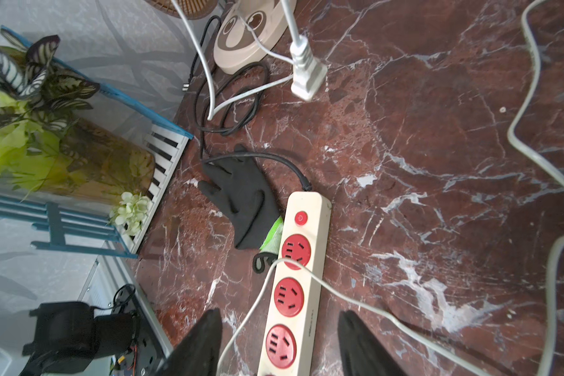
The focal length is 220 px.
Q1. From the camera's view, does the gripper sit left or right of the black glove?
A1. right

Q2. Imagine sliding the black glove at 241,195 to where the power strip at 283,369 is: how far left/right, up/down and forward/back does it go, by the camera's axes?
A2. right: 6.4 centimeters, then down: 16.1 centimeters, then back: 12.6 centimeters

